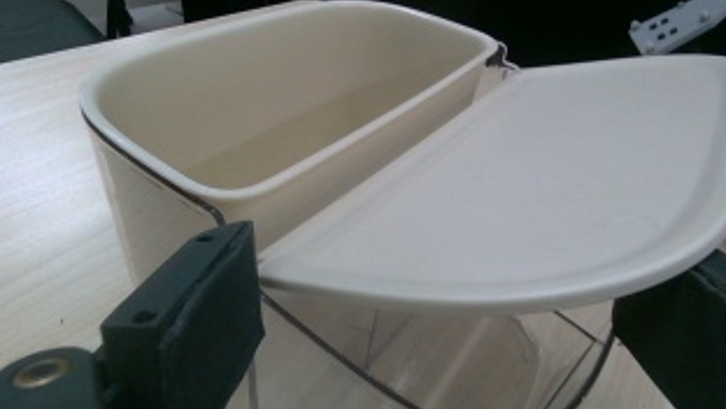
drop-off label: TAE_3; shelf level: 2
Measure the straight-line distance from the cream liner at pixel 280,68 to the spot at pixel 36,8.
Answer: About 1171 millimeters
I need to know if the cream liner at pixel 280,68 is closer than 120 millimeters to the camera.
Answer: No
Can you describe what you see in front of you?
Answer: A cream bin-like container with rounded corners stands open on a pale wooden surface, and a flat, off-white panel with a curved edge sits beside its opening. Two dark gripper fingers reach in from the bottom left and the right. The background is mostly dark, with a pale grey part showing at the top right.
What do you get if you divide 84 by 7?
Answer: 84 divided by 7 is 12.
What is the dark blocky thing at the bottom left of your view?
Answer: One of the gripper's fingers
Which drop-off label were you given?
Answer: TAE_3
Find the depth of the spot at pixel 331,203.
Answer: About 129 millimeters
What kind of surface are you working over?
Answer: It is a pale surface with a wood grain.
